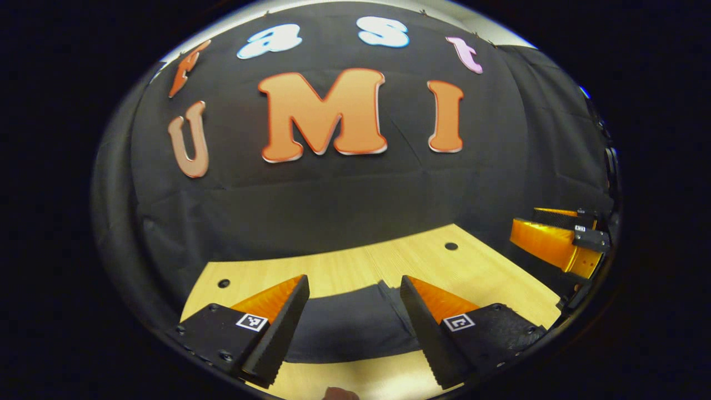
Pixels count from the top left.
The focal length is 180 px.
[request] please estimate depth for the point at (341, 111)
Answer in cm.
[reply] 44.3cm
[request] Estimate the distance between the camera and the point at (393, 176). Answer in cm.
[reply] 56.5cm
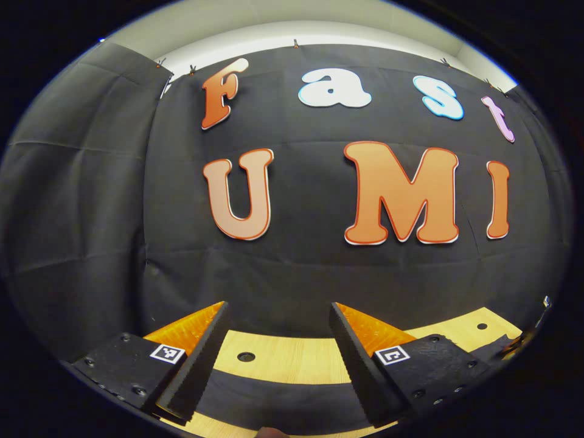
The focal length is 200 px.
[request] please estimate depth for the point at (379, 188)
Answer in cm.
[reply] 45.0cm
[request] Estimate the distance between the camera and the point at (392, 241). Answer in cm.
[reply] 46.9cm
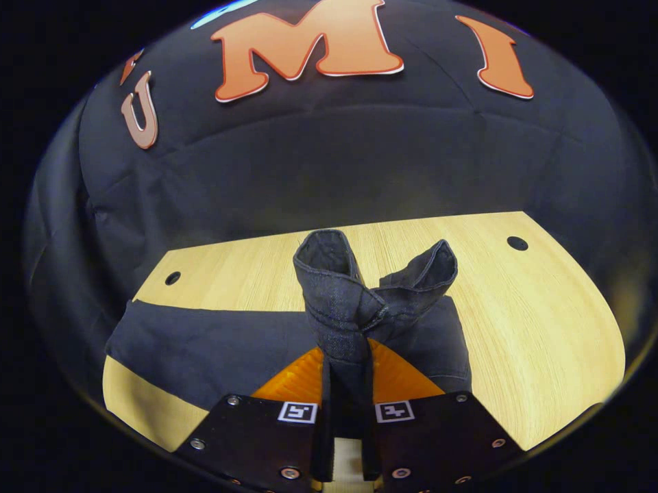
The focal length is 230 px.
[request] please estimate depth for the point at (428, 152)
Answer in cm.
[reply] 37.7cm
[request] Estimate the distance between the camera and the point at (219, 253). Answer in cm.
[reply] 54.1cm
